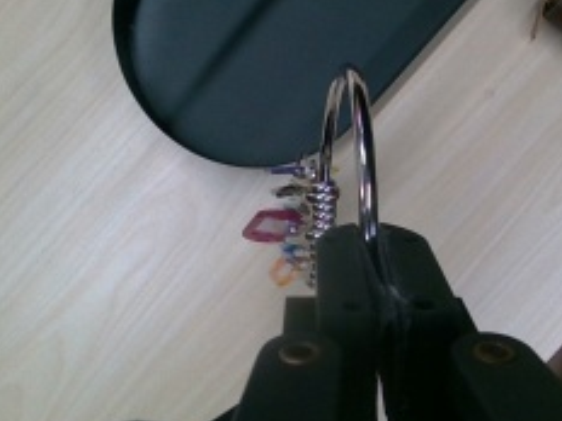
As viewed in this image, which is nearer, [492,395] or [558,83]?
[492,395]

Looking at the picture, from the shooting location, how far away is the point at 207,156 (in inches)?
12.72

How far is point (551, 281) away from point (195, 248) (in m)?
0.230

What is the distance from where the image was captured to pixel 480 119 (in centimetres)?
32.3

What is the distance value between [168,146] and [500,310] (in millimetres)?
235

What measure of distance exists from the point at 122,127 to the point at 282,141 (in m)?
0.096

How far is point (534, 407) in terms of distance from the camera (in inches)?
2.26

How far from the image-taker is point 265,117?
32.4 cm

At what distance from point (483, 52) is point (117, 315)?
28.0 centimetres

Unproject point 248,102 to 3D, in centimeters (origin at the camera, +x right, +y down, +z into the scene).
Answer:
(-1.9, -6.5, 32.3)

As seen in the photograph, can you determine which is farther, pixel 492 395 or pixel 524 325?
pixel 524 325

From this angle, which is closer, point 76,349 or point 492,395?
point 492,395

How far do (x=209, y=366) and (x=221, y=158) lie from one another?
13.2cm

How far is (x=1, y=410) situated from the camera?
1.110ft

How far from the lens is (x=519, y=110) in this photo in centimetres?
32.2

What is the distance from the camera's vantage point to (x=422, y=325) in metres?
0.078

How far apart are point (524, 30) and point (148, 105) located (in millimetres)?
233

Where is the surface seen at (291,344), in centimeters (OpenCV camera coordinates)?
(0.2, 1.9, 7.3)

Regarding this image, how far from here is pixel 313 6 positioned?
31.7cm

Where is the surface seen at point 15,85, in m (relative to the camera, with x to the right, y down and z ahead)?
(-0.155, -0.073, 0.323)

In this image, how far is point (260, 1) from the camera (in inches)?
12.47
